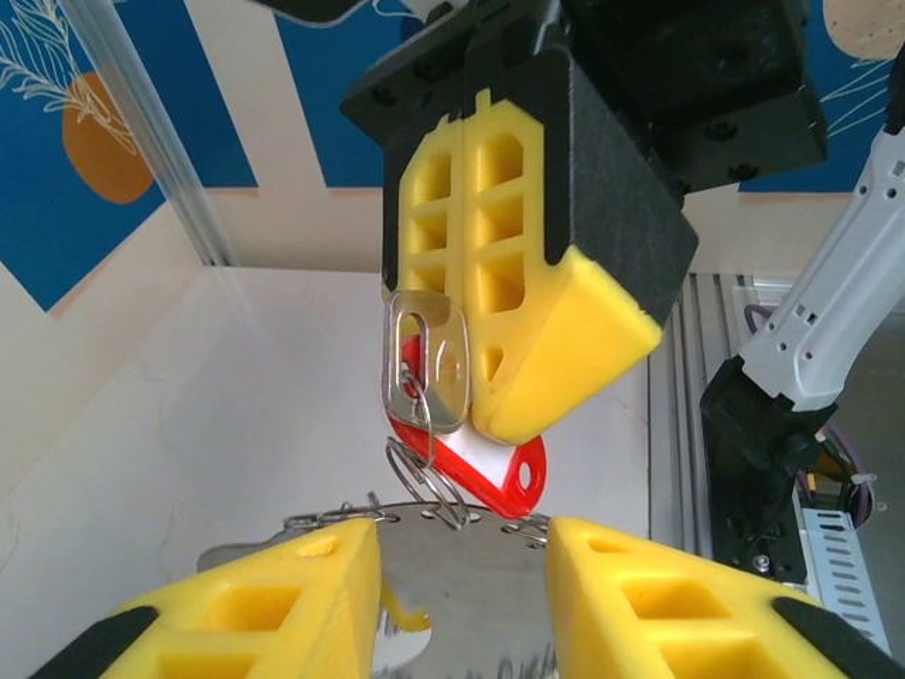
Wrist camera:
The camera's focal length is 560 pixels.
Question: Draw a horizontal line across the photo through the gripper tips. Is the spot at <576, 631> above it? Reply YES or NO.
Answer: NO.

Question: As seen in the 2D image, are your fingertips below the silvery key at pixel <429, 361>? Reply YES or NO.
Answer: YES.

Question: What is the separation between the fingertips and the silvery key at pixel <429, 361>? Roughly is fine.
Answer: Looks like 3 centimetres.

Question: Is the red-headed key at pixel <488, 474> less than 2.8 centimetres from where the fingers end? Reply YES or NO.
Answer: YES.

